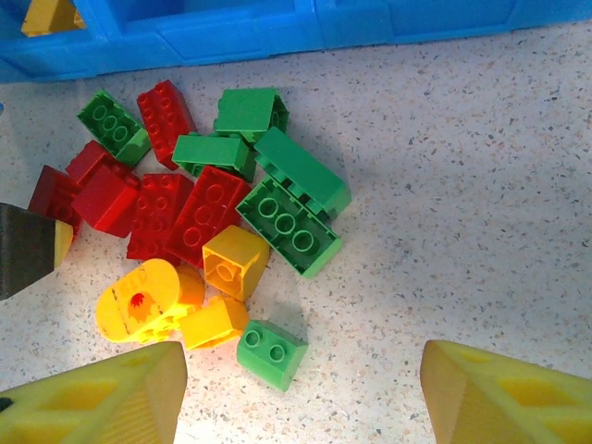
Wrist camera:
[request] how to center the jaws on the blue tray @ (130, 34)? left or right, up or down, how much
[reply] 11.9 cm left and 8.1 cm up.
[request] Give the distance from the end effector fingertips to the small green brick @ (114, 127).
[reply] Around 26.2 cm.
[request] What's the left-right, up-down, front-back correction to get the jaws on the green sloped brick @ (282, 157)?
[reply] 1.1 cm left, 1.1 cm up and 15.1 cm forward.
